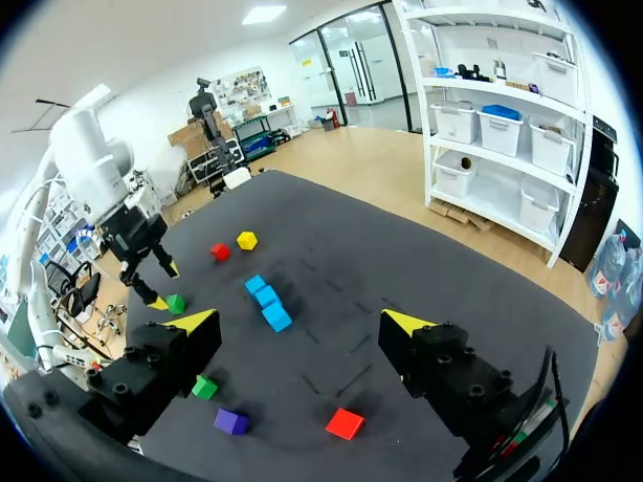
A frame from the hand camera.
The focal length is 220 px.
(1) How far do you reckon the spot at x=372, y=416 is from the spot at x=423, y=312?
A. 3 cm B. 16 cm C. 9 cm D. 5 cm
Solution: B
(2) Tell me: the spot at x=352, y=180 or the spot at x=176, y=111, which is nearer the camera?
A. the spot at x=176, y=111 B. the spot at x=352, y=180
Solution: B
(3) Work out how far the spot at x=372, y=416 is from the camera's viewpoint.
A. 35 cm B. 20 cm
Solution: B
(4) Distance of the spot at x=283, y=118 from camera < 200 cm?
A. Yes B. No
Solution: B
